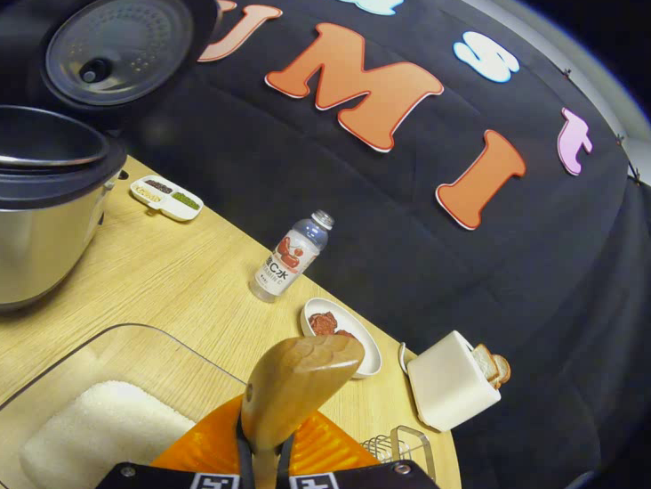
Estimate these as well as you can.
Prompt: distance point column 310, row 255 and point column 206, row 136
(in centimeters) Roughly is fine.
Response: 47

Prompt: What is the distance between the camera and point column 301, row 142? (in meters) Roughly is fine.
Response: 0.65

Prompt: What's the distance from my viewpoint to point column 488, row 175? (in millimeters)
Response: 663

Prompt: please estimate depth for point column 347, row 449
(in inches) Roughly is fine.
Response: 3

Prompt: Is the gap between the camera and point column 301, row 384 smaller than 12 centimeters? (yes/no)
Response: Yes.

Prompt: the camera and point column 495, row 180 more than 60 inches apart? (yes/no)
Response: No.

